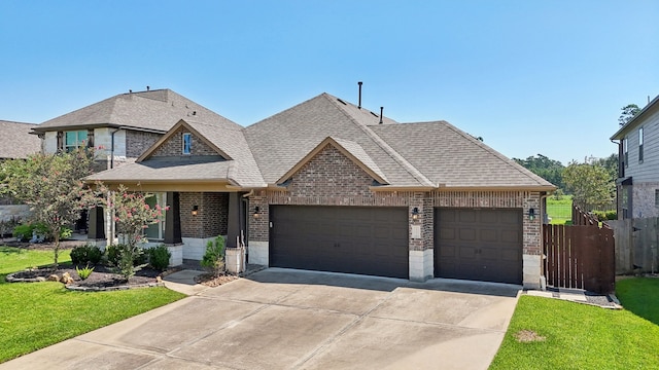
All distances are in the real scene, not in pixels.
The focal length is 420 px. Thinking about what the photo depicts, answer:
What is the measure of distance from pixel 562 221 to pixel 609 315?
2345 cm

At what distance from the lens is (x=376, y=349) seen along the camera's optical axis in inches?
292

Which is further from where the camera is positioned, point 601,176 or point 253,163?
point 601,176

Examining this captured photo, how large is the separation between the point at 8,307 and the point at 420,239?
10.8 meters

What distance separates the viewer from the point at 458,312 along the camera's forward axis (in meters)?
9.39

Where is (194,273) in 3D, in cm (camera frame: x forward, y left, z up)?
(1374, 446, -293)

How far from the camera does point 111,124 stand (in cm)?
2172

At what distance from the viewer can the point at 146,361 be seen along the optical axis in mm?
7145

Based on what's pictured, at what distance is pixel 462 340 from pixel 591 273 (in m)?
5.43

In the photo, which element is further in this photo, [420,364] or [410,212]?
[410,212]

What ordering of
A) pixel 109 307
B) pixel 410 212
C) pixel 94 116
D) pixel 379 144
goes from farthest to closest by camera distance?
1. pixel 94 116
2. pixel 379 144
3. pixel 410 212
4. pixel 109 307

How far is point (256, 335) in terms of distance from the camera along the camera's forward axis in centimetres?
827

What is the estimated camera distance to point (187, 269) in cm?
1435

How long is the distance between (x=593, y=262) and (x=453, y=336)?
5466mm

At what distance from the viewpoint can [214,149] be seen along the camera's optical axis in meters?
15.6

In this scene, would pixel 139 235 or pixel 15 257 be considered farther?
pixel 15 257

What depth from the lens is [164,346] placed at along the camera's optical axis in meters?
7.78

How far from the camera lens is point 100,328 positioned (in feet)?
29.2

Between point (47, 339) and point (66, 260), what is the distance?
31.3ft

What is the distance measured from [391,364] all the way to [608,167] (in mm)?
87696

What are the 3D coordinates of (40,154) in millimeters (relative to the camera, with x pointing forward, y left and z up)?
(20125, 13938, 1466)

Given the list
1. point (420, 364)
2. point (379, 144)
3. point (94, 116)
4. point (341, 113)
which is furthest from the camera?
point (94, 116)

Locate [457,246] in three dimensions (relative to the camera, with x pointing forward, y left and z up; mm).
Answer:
(12469, -3833, -1832)
